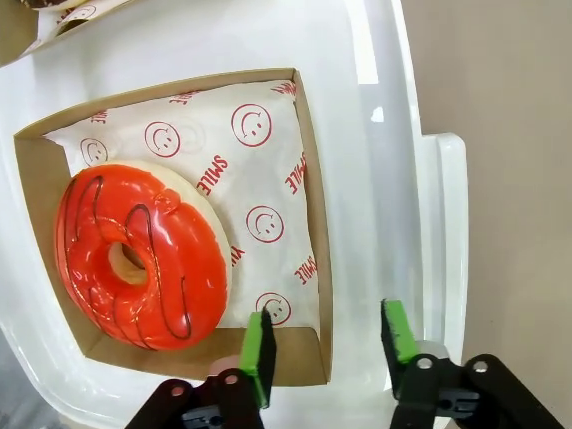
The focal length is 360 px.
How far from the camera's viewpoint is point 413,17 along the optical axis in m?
0.132

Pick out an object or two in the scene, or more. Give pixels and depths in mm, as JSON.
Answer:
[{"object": "red donut", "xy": [176, 277], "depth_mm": 142}, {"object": "cardboard box", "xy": [314, 227], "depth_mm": 153}]

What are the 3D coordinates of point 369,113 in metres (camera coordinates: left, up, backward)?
(-0.034, 0.041, -0.140)

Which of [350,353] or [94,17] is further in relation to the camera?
[350,353]

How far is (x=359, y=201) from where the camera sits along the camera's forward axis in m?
0.153

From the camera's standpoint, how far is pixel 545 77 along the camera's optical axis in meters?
0.127

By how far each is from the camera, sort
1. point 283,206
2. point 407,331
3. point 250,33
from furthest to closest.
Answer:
point 283,206 > point 250,33 > point 407,331

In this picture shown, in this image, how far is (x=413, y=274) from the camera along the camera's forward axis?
15.3 cm

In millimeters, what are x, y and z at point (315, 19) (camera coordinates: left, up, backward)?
(-12, 79, -133)

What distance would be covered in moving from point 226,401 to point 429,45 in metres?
0.152

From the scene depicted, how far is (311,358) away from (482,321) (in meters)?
0.094

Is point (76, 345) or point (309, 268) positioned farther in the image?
point (76, 345)

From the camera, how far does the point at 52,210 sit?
15.8 centimetres

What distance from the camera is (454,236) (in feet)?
0.423

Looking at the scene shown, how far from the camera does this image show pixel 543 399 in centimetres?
18.1

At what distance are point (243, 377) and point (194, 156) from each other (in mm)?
99

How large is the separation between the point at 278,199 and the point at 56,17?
150mm

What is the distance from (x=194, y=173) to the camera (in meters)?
0.161
